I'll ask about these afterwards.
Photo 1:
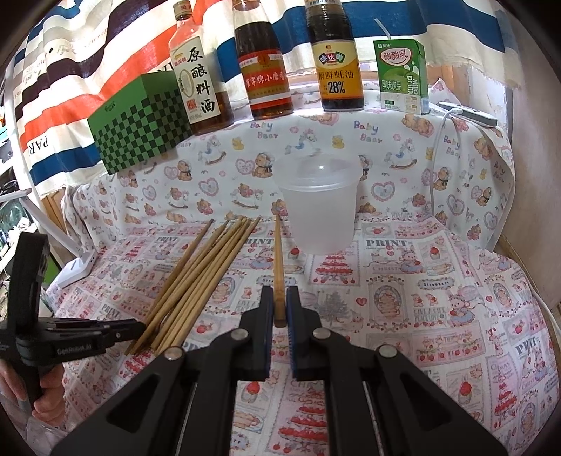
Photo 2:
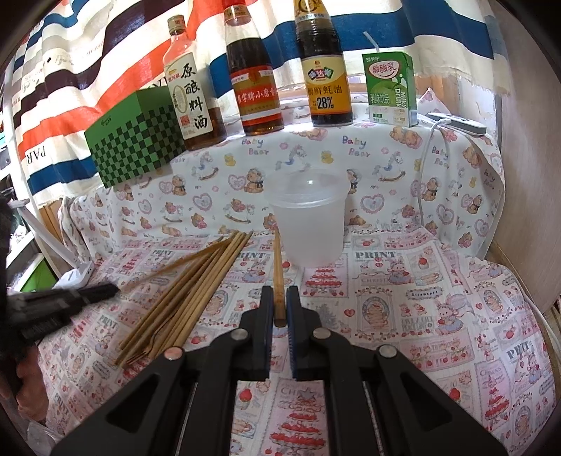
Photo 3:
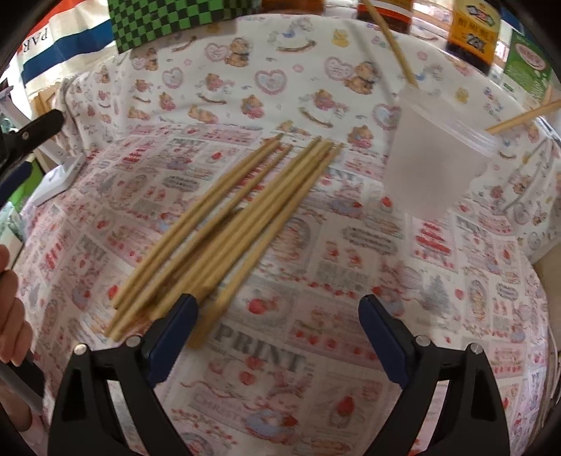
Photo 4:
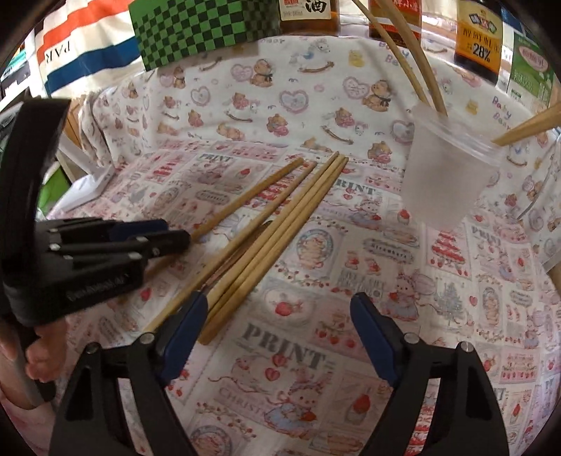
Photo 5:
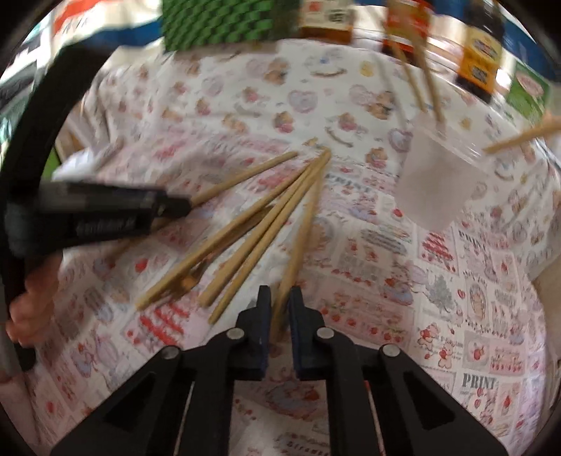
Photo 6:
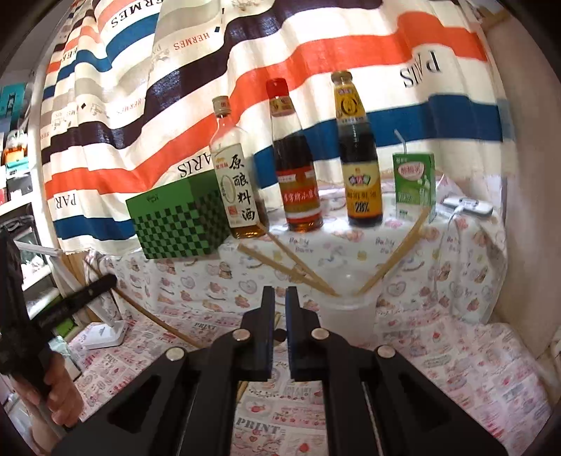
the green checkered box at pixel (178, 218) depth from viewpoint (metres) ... 0.326
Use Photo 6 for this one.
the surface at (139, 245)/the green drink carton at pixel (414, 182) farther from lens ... surface at (139, 245)
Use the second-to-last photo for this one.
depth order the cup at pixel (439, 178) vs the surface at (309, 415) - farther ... cup at pixel (439, 178)
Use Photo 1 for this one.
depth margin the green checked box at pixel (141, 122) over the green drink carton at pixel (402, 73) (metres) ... 0.056
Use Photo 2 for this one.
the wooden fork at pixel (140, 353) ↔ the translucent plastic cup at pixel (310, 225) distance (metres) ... 0.242
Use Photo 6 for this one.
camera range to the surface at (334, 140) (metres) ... 0.305
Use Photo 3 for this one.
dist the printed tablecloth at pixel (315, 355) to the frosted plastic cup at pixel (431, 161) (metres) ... 0.152
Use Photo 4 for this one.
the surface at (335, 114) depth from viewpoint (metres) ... 0.208
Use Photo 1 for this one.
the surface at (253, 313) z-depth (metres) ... 0.095
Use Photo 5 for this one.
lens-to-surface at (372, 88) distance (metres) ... 0.180
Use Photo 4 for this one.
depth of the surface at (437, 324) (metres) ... 0.114
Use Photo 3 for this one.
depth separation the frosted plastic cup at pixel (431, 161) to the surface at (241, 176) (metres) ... 0.067
